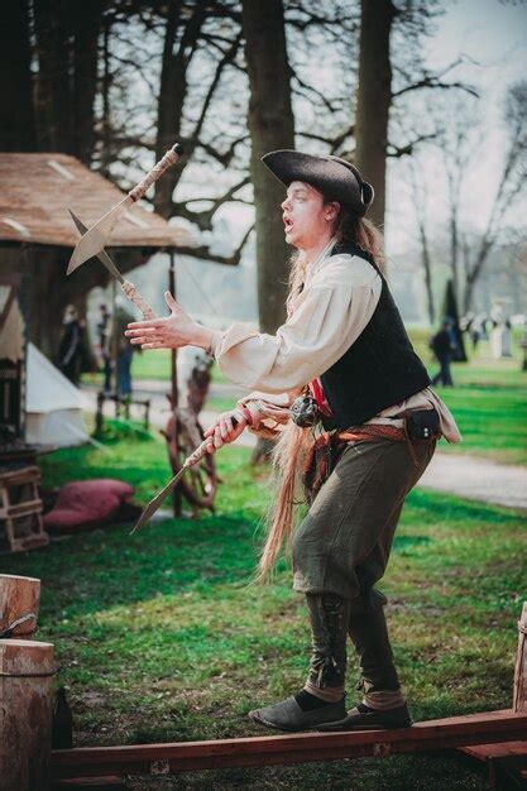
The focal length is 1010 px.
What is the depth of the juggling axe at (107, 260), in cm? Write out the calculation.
Endpoints: (70, 216), (153, 314)
Actual span ≈ 40.2 cm
Span in pixels = √((153 − 70)² + (314 − 216)²) = 128 px
Depth = focal length × actual span / span in pixels = 1010 × 40.2 / 128 = 317.2 cm
